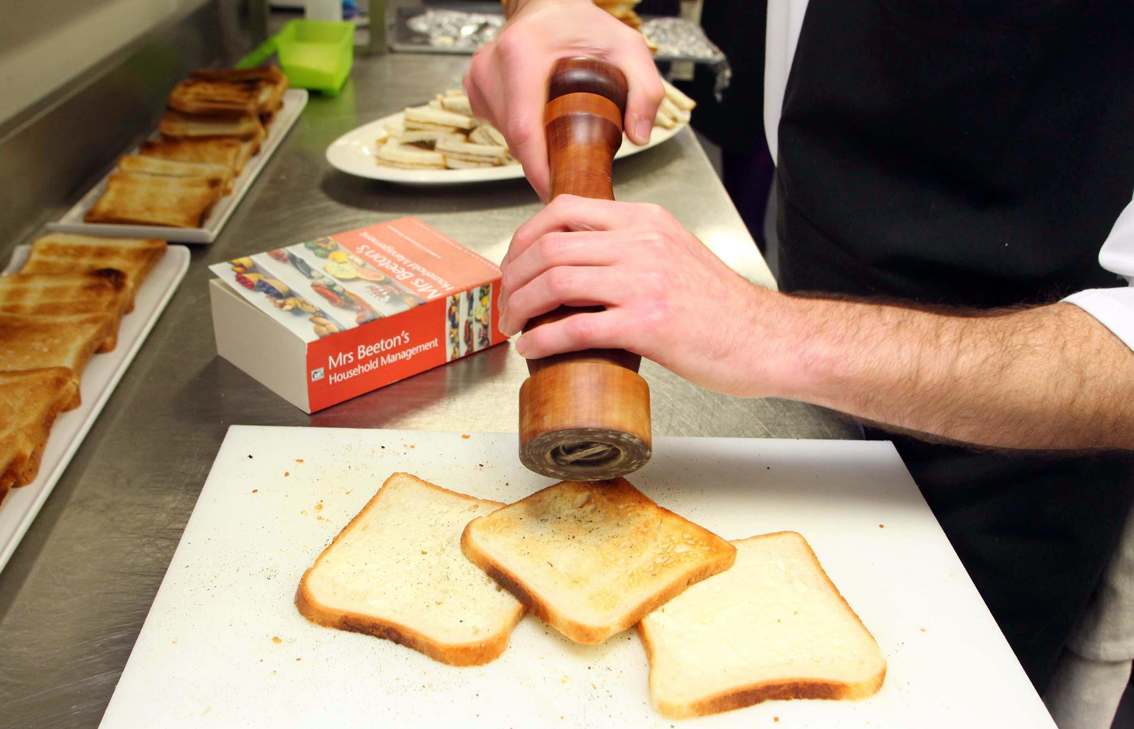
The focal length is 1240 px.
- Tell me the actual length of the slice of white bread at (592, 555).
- 14.8 centimeters
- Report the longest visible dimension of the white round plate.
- 32.6 centimeters
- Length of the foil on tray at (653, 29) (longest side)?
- 41.3 centimeters
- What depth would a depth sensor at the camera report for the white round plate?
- 117.9 centimeters
